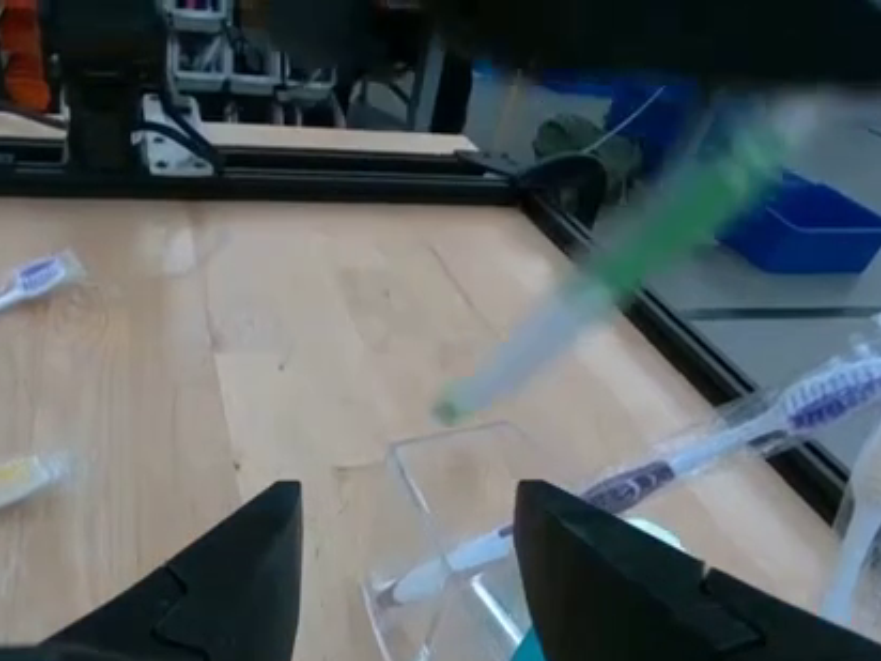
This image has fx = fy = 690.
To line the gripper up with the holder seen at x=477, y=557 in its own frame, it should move 1.5 inches right and 3.5 inches down.
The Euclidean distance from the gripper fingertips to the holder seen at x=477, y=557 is 5.9 inches.
